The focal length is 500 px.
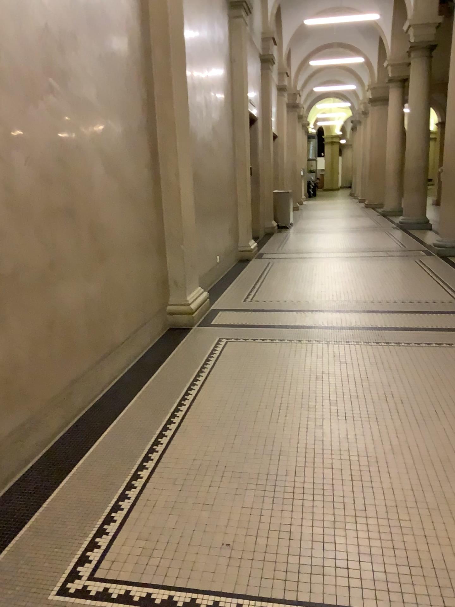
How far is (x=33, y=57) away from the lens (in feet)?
8.61

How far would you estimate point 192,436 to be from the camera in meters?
2.86

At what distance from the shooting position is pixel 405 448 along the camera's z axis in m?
2.63

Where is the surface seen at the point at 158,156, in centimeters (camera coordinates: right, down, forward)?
(-63, -130, 466)

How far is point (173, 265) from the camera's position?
491 cm

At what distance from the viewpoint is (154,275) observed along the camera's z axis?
4703mm

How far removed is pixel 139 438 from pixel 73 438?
1.25 ft

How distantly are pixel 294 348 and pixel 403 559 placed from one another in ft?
7.93

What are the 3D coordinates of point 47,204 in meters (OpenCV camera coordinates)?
(-0.99, -0.51, 2.77)

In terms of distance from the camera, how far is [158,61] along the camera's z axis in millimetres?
4523

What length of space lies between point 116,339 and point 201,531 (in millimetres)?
1949

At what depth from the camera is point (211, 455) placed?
8.69 ft

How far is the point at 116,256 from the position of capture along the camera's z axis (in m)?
3.77

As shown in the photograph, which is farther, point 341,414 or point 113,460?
point 341,414

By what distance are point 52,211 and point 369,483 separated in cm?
218

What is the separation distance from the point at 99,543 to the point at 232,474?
0.71 metres

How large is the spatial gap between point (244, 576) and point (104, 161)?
274 cm

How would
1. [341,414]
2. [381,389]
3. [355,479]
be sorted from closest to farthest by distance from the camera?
[355,479] < [341,414] < [381,389]

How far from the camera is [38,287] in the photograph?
2.67m

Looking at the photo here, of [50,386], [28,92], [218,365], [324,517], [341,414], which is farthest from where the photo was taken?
[218,365]

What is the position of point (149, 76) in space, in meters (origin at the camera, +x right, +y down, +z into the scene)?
(-0.68, -1.95, 4.45)

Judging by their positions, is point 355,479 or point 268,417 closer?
point 355,479

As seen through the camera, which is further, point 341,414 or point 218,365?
point 218,365
